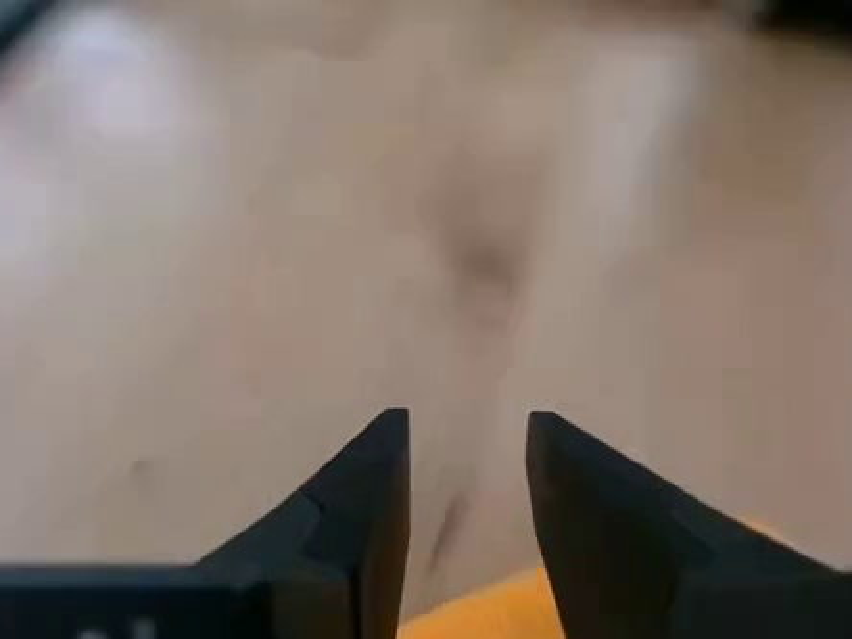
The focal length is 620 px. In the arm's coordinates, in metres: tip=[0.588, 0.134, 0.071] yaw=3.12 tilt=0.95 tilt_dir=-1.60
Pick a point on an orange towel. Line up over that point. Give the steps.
Orange towel: pixel (471, 634)
Where the gripper would land: (450, 554)
Offset right in the picture: about 0.003 m
Offset up in the picture: about -0.021 m
Picture right, in the arm's axes = (cos(yaw), sin(yaw)) = (cos(3.12), sin(3.12)) = (-1.000, 0.022)
Picture up, in the arm's axes = (-sin(yaw), cos(yaw)) = (-0.022, -1.000)
Move = offset right * picture right + offset up * picture up = 0.003 * (-1.000, 0.022) + (-0.021) * (-0.022, -1.000) = (-0.003, 0.021) m
Target = tip + move = (0.588, 0.134) + (-0.003, 0.021) = (0.585, 0.155) m
Length of the move = sqrt((-0.003)^2 + 0.021^2) = 0.021 m
Lined up before moving (within 0.02 m)? 0.021 >= 0.02, so no
